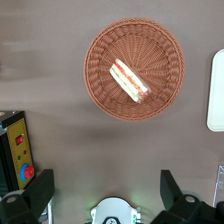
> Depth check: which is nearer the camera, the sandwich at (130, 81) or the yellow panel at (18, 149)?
The sandwich.
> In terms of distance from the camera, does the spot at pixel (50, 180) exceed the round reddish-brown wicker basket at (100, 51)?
No.
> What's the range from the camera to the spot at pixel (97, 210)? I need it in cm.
Approximately 69.2 cm.
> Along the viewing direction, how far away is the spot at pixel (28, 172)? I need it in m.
Approximately 0.629 m.
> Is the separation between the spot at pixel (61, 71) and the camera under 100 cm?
Yes.
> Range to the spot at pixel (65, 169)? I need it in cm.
Approximately 69.6 cm.
